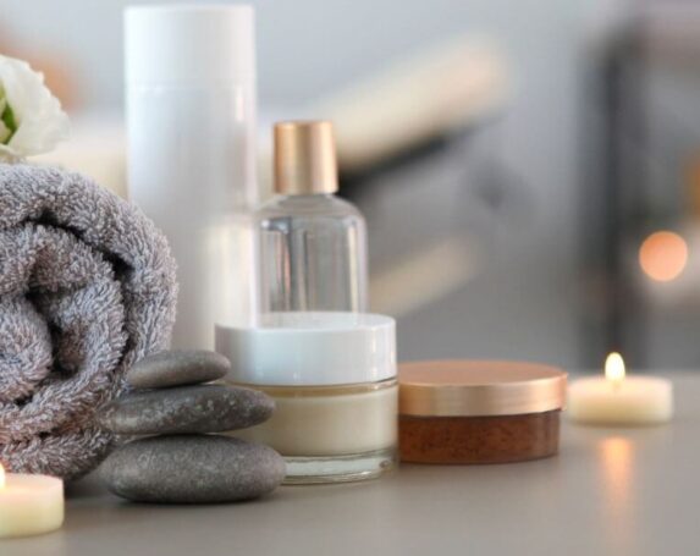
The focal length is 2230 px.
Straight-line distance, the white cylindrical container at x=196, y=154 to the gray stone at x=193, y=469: 15 centimeters.
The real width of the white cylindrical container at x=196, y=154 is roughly 5 centimeters.
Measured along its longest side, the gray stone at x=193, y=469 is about 6 centimeters.
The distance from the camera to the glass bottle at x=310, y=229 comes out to 87 centimeters.
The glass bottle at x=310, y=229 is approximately 4 centimeters in width.
